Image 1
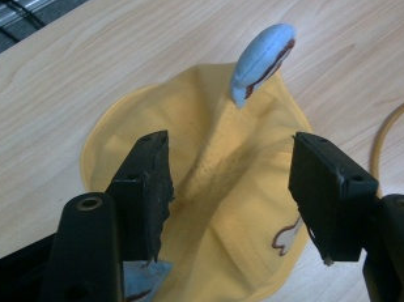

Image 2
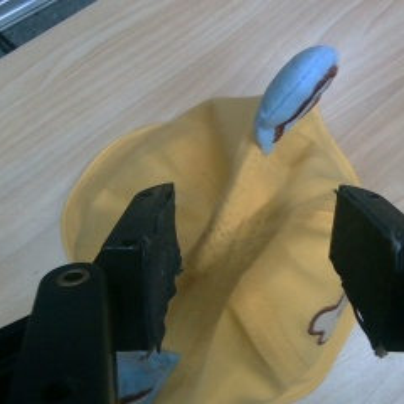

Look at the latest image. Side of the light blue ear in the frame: right.
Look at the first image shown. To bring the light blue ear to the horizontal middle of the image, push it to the left.
